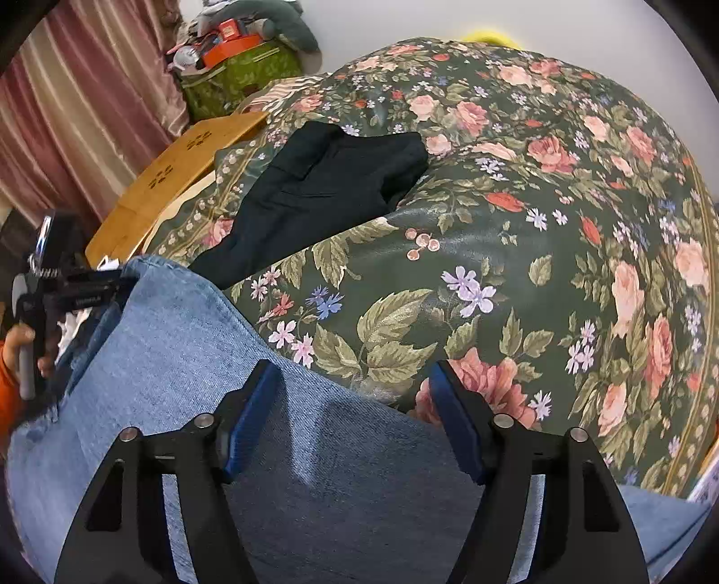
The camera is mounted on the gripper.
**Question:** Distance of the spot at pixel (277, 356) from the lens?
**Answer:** Approximately 12.8cm

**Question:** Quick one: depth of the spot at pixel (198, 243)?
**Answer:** Approximately 32.3cm

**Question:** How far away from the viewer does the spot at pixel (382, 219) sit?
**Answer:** Approximately 14.6cm

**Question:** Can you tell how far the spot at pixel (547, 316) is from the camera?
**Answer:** Approximately 11.0cm

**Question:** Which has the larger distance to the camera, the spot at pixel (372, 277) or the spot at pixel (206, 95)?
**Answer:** The spot at pixel (206, 95)

